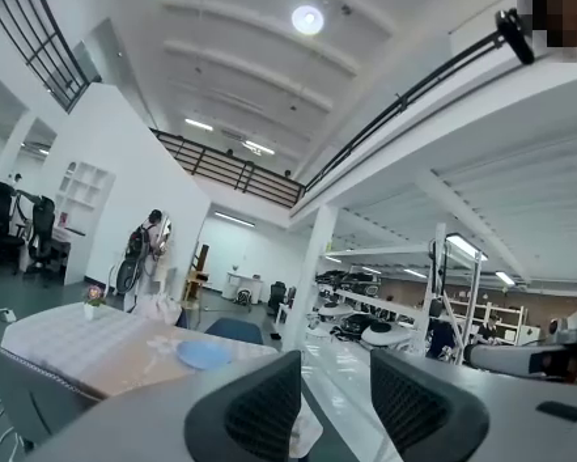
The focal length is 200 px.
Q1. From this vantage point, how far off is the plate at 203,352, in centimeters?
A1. 79.3 cm.

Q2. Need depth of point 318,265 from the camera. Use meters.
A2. 2.757 m.

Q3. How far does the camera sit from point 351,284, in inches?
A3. 75.0 in.

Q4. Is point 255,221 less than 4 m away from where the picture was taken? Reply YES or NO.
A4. NO.

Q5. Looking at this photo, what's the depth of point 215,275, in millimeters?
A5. 5619 mm.

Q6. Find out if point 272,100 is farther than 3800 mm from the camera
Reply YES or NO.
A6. YES.

